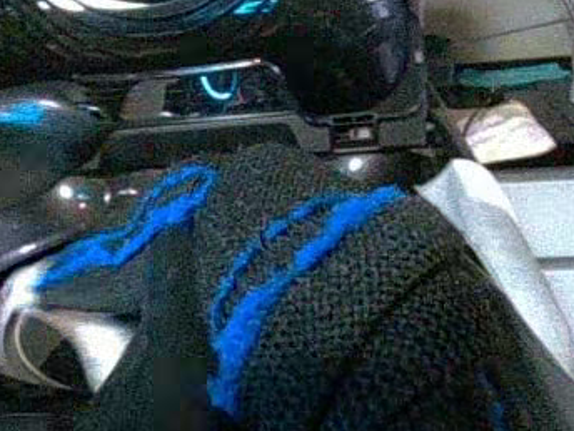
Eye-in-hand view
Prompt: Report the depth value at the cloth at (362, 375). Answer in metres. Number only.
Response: 0.057

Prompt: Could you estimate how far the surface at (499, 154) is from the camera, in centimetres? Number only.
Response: 114.7

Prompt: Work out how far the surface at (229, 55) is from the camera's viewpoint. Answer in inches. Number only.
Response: 25.9

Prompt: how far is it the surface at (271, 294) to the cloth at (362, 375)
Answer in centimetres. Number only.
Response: 1.1

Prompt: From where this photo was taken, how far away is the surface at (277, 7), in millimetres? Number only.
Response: 650

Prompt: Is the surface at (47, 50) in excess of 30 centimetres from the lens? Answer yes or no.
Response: yes

